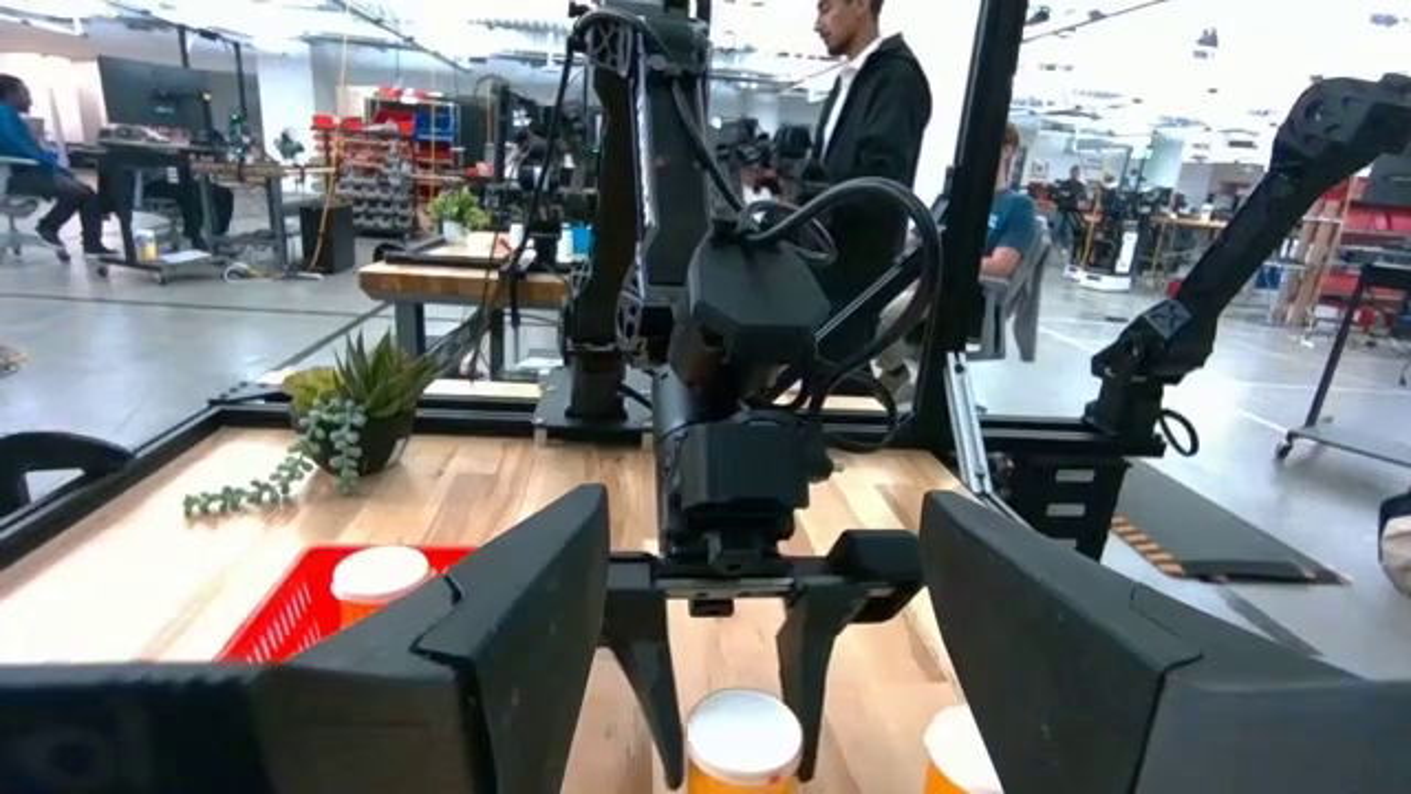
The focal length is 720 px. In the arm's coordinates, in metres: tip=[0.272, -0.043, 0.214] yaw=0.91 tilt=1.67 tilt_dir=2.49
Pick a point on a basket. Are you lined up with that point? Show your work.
Basket: at (296, 618)
Where the gripper would land, going straight down: below the picture
Error right in the picture ≈ -0.211 m
Error up in the picture ≈ 0.222 m
Picture right, in the arm's axes = (cos(yaw), sin(yaw)) = (cos(0.91), sin(0.91)) = (0.614, 0.790)
Picture up, in the arm's axes = (-sin(yaw), cos(yaw)) = (-0.790, 0.614)
Move = error right × picture right + error up × picture up = -0.211 × (0.614, 0.790) + 0.222 × (-0.790, 0.614) = (-0.305, -0.030) m
New position = tip + move = (0.272, -0.043) + (-0.305, -0.030) = (-0.033, -0.073) m
Distance to move = √((-0.305)² + (-0.030)²) = 0.306 m
Lined up (within 0.02 m)? 0.306 ≥ 0.02, so no
